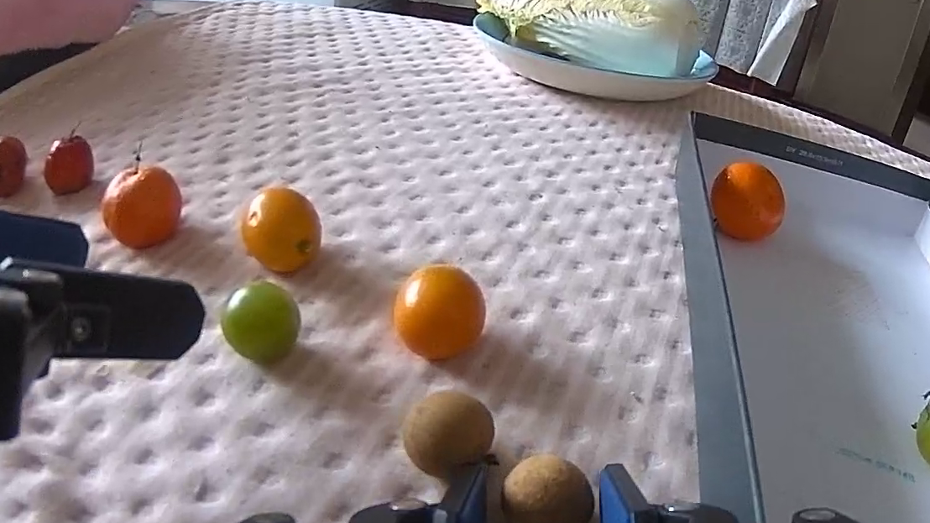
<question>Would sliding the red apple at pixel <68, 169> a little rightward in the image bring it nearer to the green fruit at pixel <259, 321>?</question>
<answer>yes</answer>
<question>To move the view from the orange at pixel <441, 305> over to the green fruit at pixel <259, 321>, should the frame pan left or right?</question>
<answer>left</answer>
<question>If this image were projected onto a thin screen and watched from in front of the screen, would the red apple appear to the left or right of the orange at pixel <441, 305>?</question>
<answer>left</answer>
